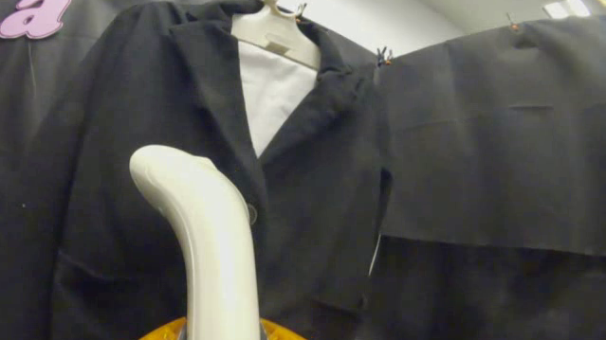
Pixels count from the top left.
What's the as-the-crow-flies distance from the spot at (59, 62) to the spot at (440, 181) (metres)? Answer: It comes to 1.08 metres.
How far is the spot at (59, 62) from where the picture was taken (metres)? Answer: The depth is 0.55 metres.
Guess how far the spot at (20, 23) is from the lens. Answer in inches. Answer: 18 inches, roughly.
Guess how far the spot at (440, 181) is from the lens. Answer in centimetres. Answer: Its depth is about 79 centimetres.
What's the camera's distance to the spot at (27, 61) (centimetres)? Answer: Maybe 50 centimetres.
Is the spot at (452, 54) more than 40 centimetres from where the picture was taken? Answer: yep
